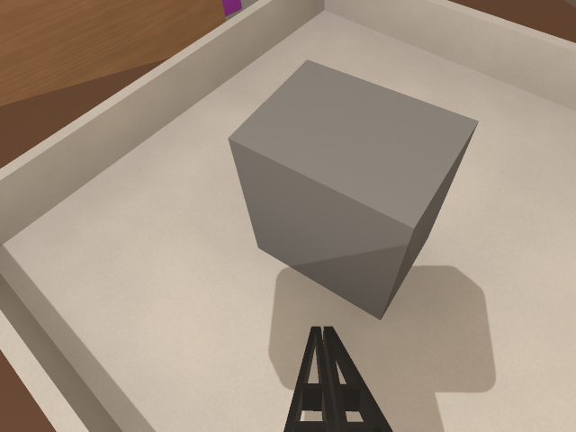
Prompt: How far must you still advance to be level with the tray at (227,321) (millimeters)? Answer in a sentence.
Response: Along where the gripper points, the separation between its tips and the tray at (227,321) is 9 mm.

Prompt: Left or right: which way must the jaws travel to line up with the tray at (227,321)? Answer in a sentence.
Response: The tray at (227,321) is positioned to the gripper's left.

Prompt: Q: fingertip offset to the block at (347,179) in gripper frame (millimeters)? Answer in a sentence.
Response: Expressed in the hand's own frame, the displacement to the block at (347,179) is 3 mm to the right, 49 mm up and 19 mm back.

